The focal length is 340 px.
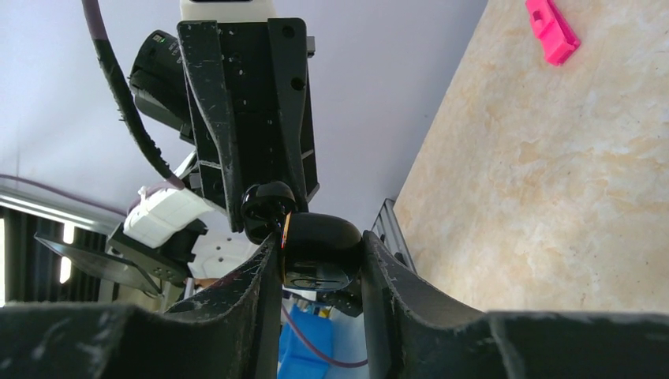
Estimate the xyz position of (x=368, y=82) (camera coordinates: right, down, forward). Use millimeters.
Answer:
(71, -228, 711)

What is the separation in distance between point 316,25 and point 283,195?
2.039 feet

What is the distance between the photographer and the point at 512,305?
328mm

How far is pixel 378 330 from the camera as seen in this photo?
9.7cm

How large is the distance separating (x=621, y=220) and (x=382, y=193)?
577 mm

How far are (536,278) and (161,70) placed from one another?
36.3cm

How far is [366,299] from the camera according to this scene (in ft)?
0.41

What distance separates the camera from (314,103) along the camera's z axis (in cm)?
72.6

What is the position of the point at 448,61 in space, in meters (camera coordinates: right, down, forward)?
(0.232, -0.266, 0.692)

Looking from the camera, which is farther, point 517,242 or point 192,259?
point 192,259

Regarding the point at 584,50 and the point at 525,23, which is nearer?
the point at 584,50

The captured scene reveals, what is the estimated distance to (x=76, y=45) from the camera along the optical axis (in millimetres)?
667

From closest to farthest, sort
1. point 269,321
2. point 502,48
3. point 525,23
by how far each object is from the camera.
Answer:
1. point 269,321
2. point 525,23
3. point 502,48

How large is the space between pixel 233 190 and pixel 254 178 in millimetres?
67

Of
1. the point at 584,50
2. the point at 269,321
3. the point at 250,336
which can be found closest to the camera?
the point at 250,336

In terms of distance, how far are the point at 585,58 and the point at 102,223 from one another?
3.141 ft

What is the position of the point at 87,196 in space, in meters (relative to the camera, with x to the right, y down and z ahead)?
(-0.589, 0.010, 0.806)

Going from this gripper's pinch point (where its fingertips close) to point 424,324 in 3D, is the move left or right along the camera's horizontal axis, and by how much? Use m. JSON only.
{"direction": "right", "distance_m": 0.018}

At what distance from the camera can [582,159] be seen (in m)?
0.30

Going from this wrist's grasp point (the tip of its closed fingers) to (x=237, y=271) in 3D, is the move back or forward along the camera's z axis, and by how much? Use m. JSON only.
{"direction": "back", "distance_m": 0.050}

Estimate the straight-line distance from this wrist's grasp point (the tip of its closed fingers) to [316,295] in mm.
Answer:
377

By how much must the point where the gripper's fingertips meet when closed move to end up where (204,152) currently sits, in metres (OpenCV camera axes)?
(-0.072, -0.043, 0.049)

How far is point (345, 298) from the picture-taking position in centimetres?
49.4

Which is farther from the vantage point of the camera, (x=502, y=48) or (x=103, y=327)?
(x=502, y=48)

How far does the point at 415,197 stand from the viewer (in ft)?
2.16

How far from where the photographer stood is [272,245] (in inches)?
4.86

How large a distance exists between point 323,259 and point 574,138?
31.0 centimetres
